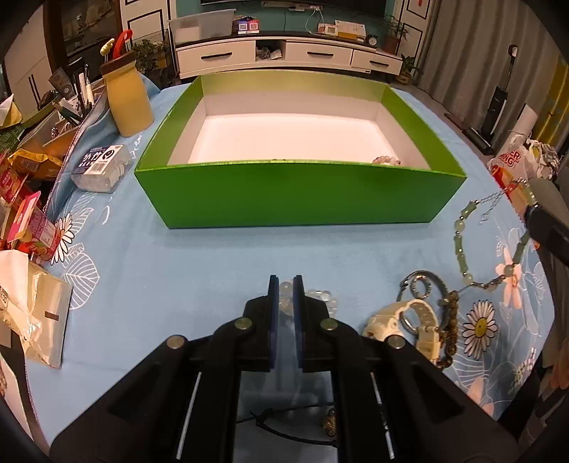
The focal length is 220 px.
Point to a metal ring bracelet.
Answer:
[423, 285]

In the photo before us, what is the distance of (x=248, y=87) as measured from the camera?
0.838ft

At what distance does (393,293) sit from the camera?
0.160 metres

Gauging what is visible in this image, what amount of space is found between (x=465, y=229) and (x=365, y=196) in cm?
17.0

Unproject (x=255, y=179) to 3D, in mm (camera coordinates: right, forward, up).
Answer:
(-19, 140, 30)

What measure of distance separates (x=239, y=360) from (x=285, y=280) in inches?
4.03

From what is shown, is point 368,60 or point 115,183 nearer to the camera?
point 115,183

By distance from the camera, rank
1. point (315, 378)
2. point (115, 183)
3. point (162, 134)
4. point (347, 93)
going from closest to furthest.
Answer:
point (315, 378), point (162, 134), point (115, 183), point (347, 93)

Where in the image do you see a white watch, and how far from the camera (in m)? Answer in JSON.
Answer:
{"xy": [409, 320], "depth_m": 0.146}

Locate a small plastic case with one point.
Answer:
(99, 167)

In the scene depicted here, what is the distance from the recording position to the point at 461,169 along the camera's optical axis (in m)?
0.147

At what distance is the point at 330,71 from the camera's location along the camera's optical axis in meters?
1.563

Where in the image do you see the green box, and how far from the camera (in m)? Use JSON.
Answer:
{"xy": [294, 192], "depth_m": 0.153}

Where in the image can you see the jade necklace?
[458, 242]

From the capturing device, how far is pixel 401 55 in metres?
1.560

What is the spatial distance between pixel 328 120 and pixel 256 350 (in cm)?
31.2

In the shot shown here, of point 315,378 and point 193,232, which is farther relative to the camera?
point 193,232

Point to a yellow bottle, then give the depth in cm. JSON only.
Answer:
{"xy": [128, 103], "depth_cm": 23.0}

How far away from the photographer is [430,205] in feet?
0.575

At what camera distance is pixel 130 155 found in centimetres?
22.6

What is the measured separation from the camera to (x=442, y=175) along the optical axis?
0.461 ft

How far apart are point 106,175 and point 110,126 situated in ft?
0.448

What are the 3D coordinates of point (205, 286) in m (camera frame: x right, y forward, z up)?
(-0.061, 0.156, -0.047)
